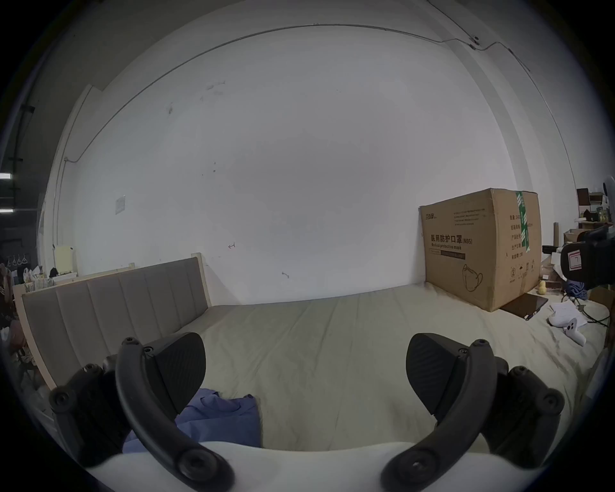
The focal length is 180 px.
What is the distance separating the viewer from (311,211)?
1086mm

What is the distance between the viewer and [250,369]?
0.460m

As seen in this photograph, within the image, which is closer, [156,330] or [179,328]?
[156,330]

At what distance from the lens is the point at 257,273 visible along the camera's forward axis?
3.692 feet

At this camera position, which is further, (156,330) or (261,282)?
(261,282)

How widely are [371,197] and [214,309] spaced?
1.245 meters

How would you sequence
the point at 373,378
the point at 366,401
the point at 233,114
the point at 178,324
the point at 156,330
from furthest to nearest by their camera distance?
the point at 233,114 → the point at 178,324 → the point at 156,330 → the point at 373,378 → the point at 366,401

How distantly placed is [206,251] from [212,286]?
0.253 m

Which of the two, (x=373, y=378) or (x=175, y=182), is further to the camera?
(x=175, y=182)

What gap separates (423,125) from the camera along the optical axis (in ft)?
3.211

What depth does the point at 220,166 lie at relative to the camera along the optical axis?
1.095m

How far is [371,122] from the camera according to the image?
40.04 inches

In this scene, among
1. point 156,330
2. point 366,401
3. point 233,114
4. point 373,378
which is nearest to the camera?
point 366,401

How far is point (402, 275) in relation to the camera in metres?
1.075

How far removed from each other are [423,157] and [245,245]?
135.9cm

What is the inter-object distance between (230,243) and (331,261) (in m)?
0.663

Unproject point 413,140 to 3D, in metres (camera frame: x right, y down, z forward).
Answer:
(0.744, -0.746, 1.001)

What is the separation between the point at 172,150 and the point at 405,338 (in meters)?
1.926

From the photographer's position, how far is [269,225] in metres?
1.104

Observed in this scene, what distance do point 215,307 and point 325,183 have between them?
1084mm

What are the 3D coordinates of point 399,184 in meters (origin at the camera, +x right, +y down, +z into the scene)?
(0.590, -0.403, 1.039)

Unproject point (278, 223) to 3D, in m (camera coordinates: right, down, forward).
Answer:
(-0.182, -0.141, 1.101)

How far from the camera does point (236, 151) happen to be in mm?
1083
